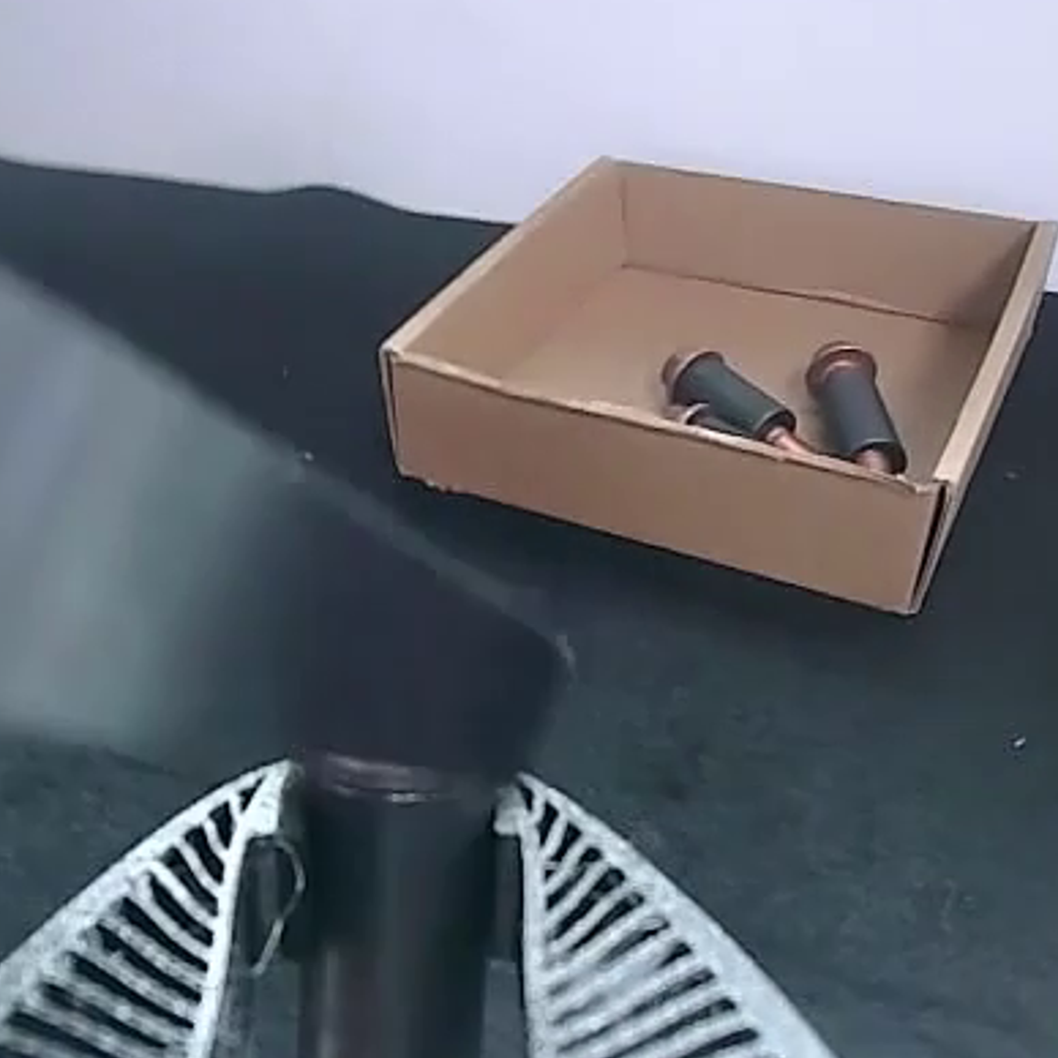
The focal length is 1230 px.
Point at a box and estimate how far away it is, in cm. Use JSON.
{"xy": [783, 252], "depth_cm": 41.2}
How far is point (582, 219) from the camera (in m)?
0.411
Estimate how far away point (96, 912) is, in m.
0.103
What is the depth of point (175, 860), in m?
0.112
